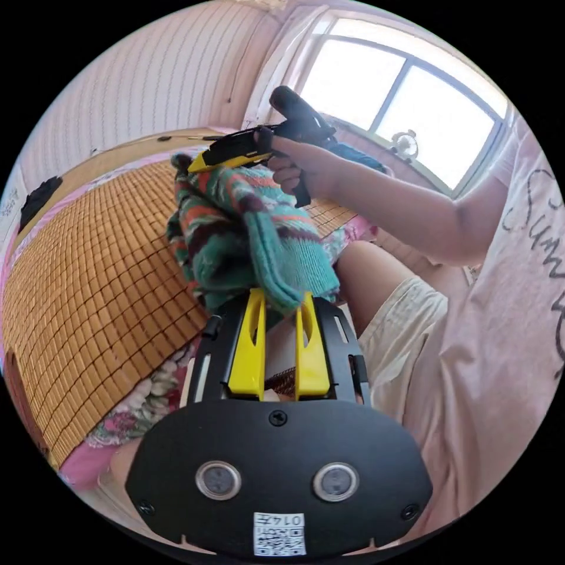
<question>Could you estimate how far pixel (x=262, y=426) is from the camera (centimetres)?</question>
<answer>4.2 cm.</answer>
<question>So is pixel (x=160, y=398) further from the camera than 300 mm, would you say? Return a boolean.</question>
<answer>False</answer>
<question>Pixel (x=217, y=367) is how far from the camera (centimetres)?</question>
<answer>6.6 cm.</answer>
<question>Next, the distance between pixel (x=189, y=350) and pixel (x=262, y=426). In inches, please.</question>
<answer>8.1 in.</answer>
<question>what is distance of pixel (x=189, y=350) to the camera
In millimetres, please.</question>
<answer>199 mm.</answer>
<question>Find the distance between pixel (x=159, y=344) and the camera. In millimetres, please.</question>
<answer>185 mm.</answer>
